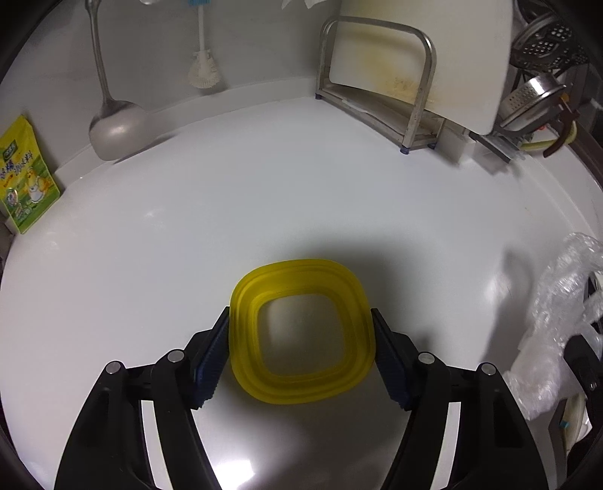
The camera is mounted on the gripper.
range offset pixel (292, 104) behind pixel (133, 348):
8.6 inches.
pixel (221, 96) depth (from camera):
11.4 inches.
viewer distance to pixel (204, 294):
5.7 inches.
Distance (pixel (221, 96), pixel (204, 294)):
12.5 inches.
real distance pixel (292, 104) to pixel (280, 322):
13.9 inches.
pixel (281, 194) to pixel (127, 349) straight line:
7.1 inches.
pixel (281, 194) z-depth:
8.0 inches.
pixel (127, 349) z-depth:
4.6 inches.
